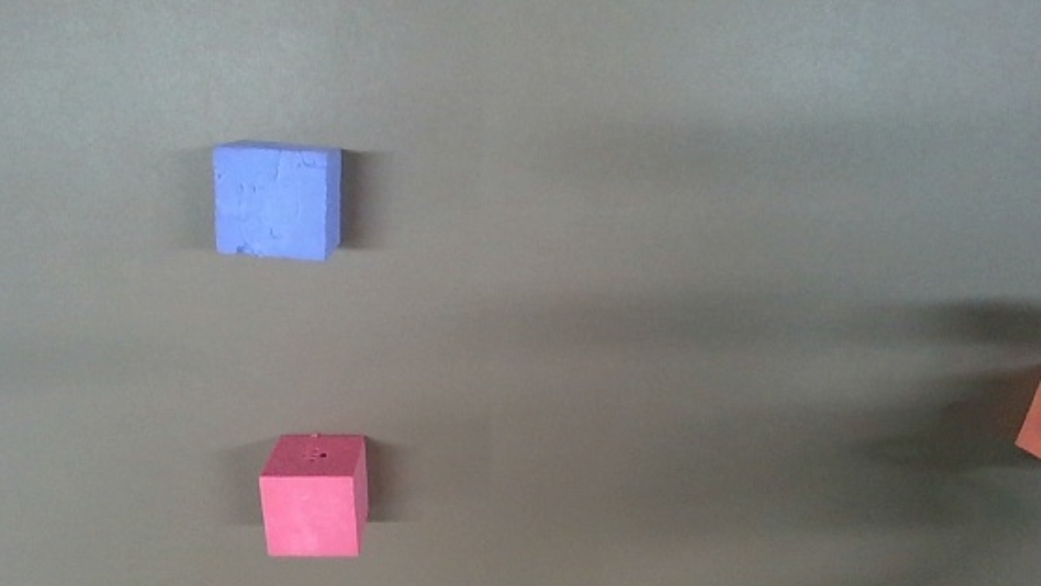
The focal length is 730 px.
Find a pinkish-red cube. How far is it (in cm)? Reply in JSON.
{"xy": [314, 495], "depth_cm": 45.6}
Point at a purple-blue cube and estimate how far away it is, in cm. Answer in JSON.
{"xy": [280, 200], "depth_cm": 39.5}
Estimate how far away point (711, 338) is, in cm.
48.4
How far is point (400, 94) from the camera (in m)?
0.432
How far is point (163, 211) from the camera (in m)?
0.455
